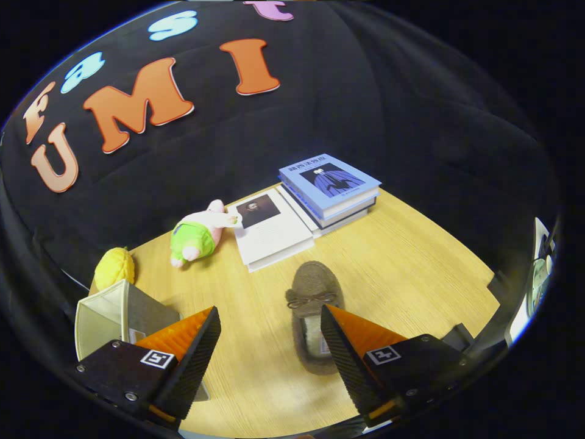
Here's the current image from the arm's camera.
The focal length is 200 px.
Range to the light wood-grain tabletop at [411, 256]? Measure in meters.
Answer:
Approximately 0.326 meters.
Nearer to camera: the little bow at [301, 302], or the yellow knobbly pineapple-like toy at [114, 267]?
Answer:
Should be the little bow.
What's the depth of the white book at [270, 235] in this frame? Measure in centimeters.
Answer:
45.5 centimeters from the camera.
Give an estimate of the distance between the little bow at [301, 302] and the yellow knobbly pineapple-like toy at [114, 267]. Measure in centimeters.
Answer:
About 52.6 centimeters.
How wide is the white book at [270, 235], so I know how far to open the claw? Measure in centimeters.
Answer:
Just about 16.6 centimeters.
